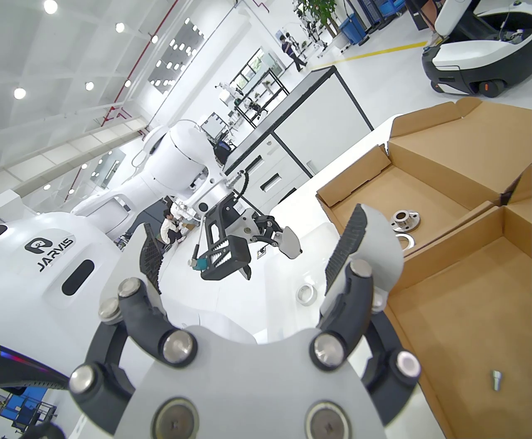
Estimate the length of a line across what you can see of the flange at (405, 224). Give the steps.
True span ≈ 4.7 cm
Opposite edges: (405, 210), (405, 233)
Span in pixels = 233 - 210 = 23 px
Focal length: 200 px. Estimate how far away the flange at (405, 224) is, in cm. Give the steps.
Depth = focal length · true span / span in pixels = 200 · 4.7 / 23 = 40.9 cm
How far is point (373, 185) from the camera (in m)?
0.530
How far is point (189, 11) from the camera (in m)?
4.741
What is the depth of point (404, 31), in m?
2.647
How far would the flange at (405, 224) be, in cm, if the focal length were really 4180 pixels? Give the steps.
Depth = focal length · true span / span in pixels = 4180 · 4.7 / 23 = 854.2 cm
